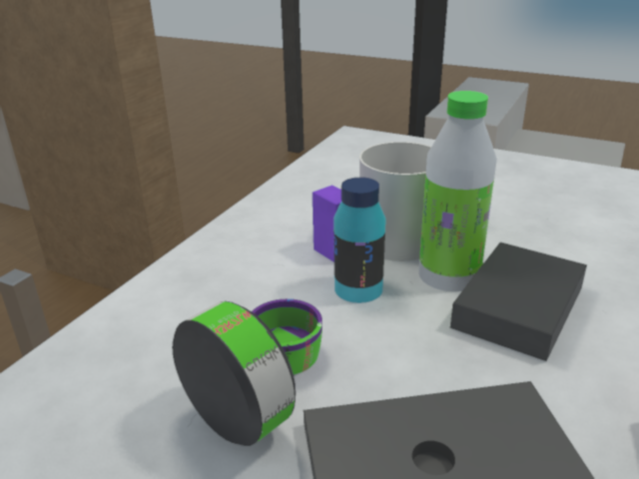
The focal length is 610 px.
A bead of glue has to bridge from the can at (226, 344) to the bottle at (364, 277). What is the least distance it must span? 13 cm
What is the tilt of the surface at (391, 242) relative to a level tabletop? 88°
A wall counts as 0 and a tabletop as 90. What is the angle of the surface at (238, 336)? 69°
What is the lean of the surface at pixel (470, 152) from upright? 24°
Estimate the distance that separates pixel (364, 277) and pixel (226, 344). 18 cm
